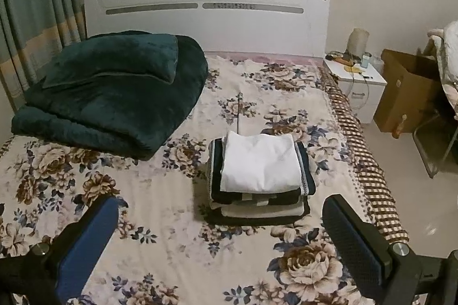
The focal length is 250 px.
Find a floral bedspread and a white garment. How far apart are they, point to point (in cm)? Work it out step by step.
Floral bedspread: at (181, 293), depth ≈ 54.1 cm
White garment: at (261, 163), depth ≈ 65.5 cm
Gap in the image plane ≈ 40.5 cm
Depth gap = 65.5 - 54.1 = 11.4 cm
Total distance = √(gap in the image plane² + depth gap²) = √(40.5² + 11.4²) = 42.1 cm
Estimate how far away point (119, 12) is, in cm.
159.2
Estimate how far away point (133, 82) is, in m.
1.026
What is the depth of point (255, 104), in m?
1.183
